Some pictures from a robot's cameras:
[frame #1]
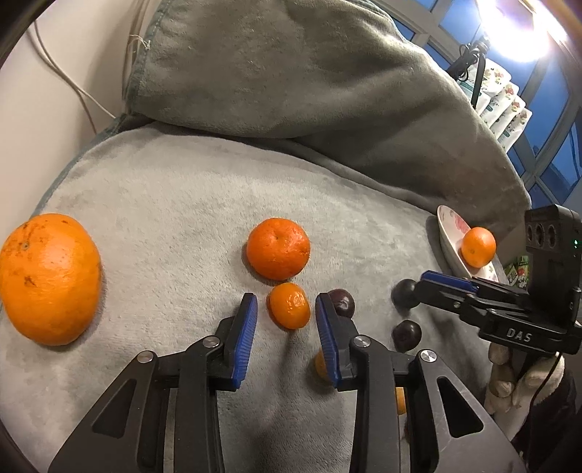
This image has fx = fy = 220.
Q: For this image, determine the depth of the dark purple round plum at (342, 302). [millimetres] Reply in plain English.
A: Relative to the camera, the dark purple round plum at (342, 302) sits at a depth of 137 millimetres.
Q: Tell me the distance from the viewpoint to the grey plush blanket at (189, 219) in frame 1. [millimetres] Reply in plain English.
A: From where the picture was taken, the grey plush blanket at (189, 219) in frame 1 is about 147 millimetres away.
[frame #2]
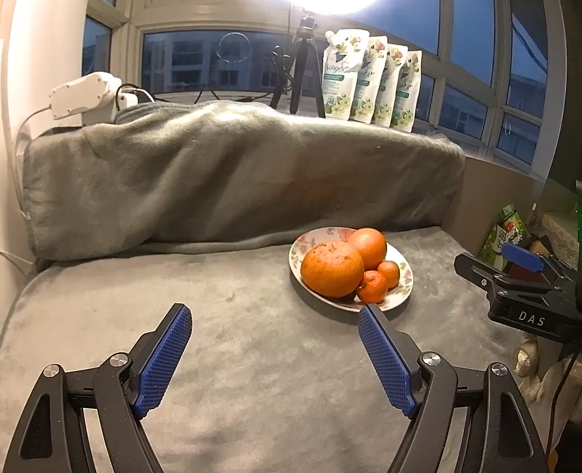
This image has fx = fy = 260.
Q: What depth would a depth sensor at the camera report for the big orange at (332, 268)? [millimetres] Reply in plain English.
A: The picture puts the big orange at (332, 268) at a depth of 273 millimetres.
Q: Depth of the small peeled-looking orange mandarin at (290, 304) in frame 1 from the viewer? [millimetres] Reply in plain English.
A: By my estimate, the small peeled-looking orange mandarin at (290, 304) in frame 1 is 123 millimetres from the camera.
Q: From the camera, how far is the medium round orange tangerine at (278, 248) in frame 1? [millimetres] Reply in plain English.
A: The medium round orange tangerine at (278, 248) in frame 1 is at a depth of 131 millimetres.
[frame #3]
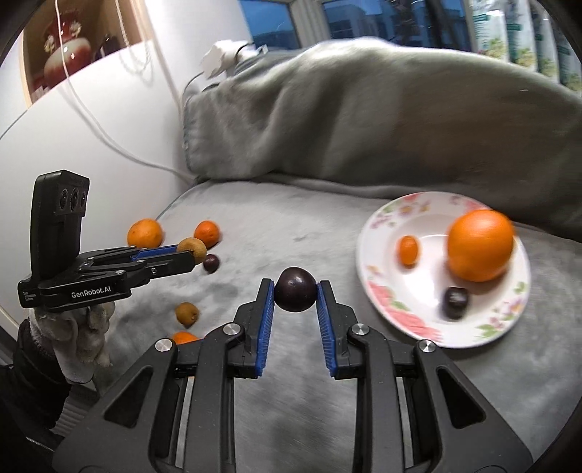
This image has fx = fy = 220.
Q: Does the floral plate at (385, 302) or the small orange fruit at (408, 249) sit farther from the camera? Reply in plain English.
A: Between the floral plate at (385, 302) and the small orange fruit at (408, 249), the one lying at greater depth is the small orange fruit.
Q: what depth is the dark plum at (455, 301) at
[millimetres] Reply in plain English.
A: The distance from the camera to the dark plum at (455, 301) is 136 millimetres.
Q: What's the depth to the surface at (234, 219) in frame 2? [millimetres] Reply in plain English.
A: By my estimate, the surface at (234, 219) in frame 2 is 378 millimetres from the camera.
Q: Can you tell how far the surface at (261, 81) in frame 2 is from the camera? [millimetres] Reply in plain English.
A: Along the camera's viewing axis, the surface at (261, 81) in frame 2 is 966 millimetres out.
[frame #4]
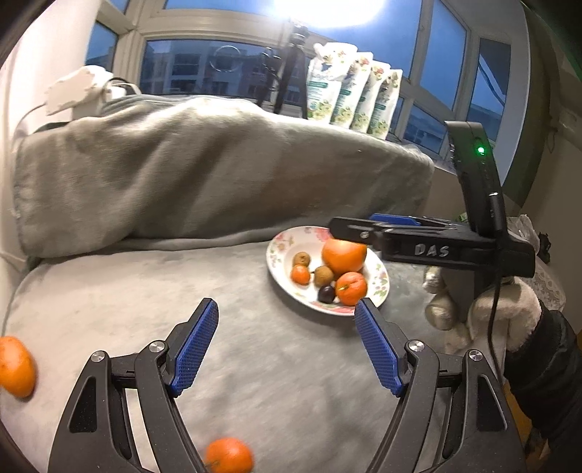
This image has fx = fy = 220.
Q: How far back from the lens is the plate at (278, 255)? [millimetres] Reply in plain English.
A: The camera sees the plate at (278, 255) at a depth of 308 millimetres.
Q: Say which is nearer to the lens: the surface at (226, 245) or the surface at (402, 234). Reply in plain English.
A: Between the surface at (226, 245) and the surface at (402, 234), the lens is nearest to the surface at (402, 234).
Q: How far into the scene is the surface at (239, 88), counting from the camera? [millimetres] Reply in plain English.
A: The range from the camera to the surface at (239, 88) is 840 millimetres.
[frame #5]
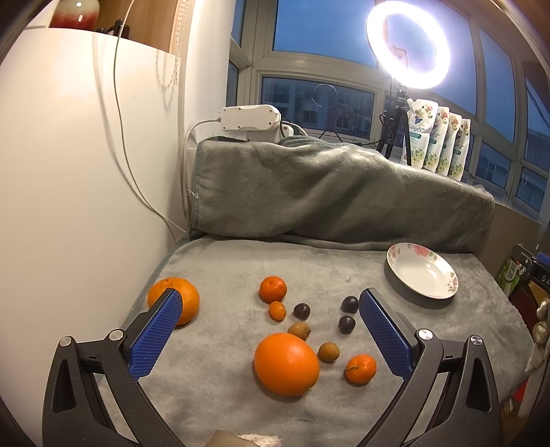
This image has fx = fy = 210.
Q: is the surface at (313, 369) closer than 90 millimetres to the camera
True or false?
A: false
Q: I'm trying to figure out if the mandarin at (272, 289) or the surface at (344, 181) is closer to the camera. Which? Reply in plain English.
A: For the mandarin at (272, 289) versus the surface at (344, 181), closer to the camera is the mandarin at (272, 289).
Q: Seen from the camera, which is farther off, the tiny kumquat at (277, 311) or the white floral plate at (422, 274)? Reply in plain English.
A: Ranking the tiny kumquat at (277, 311) and the white floral plate at (422, 274) by depth, the farther comes out as the white floral plate.
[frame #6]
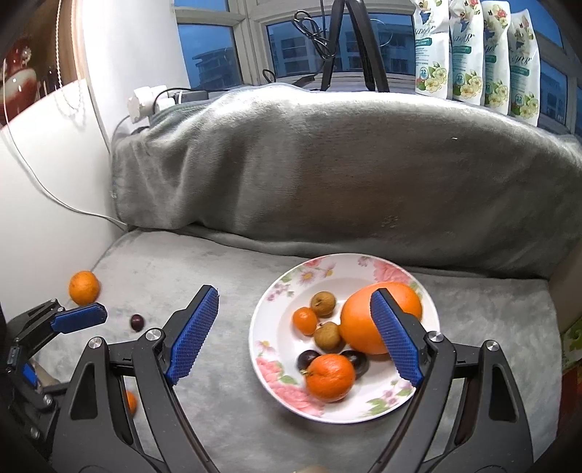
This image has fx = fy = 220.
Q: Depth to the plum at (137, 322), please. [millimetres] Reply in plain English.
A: The picture puts the plum at (137, 322) at a depth of 227 millimetres.
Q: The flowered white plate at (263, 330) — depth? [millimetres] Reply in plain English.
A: The distance between the lens and the flowered white plate at (263, 330) is 197 millimetres.
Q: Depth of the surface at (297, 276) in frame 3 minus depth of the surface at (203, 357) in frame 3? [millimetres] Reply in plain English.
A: Depth-wise, the surface at (297, 276) in frame 3 exceeds the surface at (203, 357) in frame 3 by 57 millimetres.
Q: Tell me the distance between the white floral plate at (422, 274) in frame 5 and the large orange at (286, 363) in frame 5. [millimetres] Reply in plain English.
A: The large orange at (286, 363) in frame 5 lies at a distance from the white floral plate at (422, 274) in frame 5 of about 358 millimetres.
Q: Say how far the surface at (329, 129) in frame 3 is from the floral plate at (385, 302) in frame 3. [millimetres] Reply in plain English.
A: Measured point to point, the surface at (329, 129) in frame 3 and the floral plate at (385, 302) in frame 3 are 225 millimetres apart.
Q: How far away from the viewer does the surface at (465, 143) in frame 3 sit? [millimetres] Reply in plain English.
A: The camera depth at the surface at (465, 143) in frame 3 is 179 millimetres.
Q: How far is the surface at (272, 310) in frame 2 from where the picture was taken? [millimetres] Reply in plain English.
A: The distance between the lens and the surface at (272, 310) in frame 2 is 299 millimetres.
